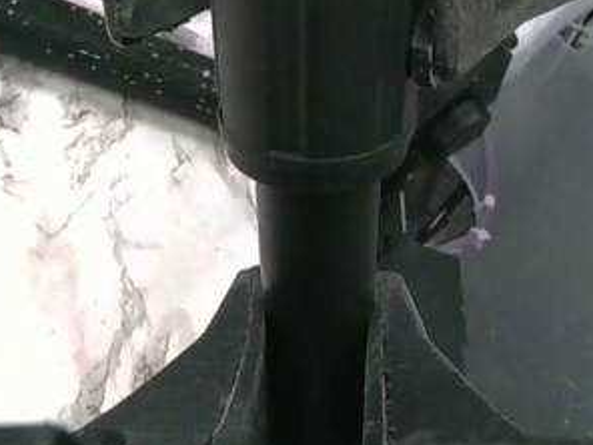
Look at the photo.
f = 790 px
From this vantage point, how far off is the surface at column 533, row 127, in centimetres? about 64.0 centimetres
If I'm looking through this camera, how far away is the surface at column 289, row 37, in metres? about 0.087 metres
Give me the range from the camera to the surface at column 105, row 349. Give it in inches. about 15.3 inches
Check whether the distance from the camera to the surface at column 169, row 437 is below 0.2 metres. yes
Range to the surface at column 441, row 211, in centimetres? about 53.2 centimetres
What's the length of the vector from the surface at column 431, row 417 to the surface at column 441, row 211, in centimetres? about 46.0 centimetres
